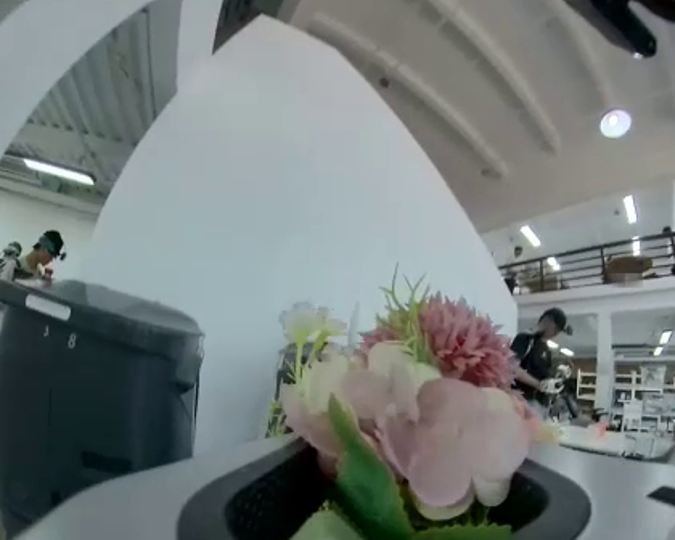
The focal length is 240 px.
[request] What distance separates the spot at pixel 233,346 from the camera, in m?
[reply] It's 1.188m away.
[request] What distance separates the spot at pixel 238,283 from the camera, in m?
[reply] It's 1.280m away.
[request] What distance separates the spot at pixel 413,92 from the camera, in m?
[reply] It's 4.243m away.
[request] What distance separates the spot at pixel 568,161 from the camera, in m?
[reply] It's 3.910m away.
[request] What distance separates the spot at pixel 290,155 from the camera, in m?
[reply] It's 1.571m away.
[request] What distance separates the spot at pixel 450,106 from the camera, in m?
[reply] It's 4.361m away.
